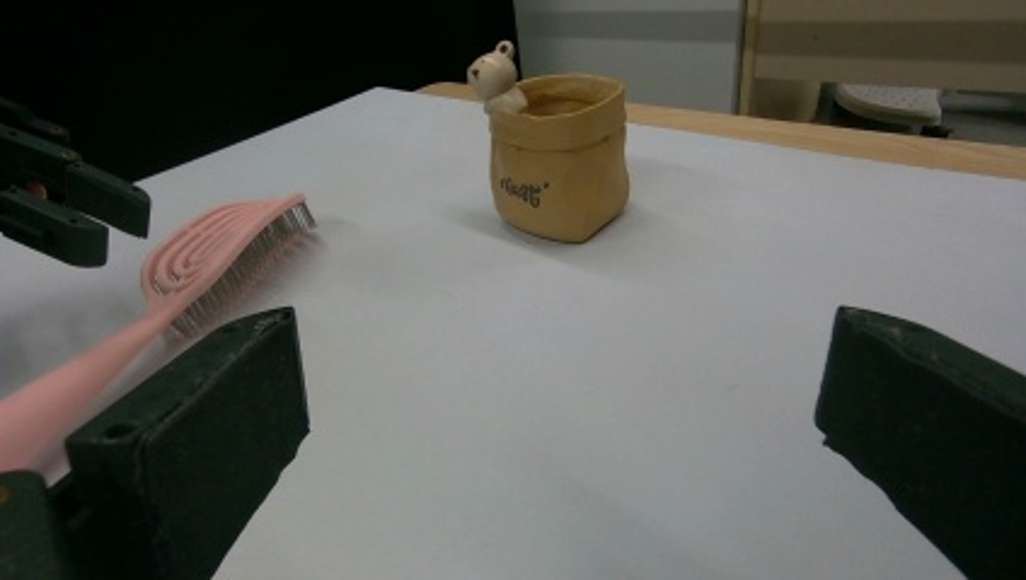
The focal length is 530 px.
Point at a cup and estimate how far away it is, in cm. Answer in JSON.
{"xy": [557, 155], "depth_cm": 27.4}
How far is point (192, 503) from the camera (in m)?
0.065
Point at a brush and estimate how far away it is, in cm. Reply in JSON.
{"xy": [223, 254], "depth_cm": 29.4}
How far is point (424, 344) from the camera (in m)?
0.256
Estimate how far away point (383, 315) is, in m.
0.280
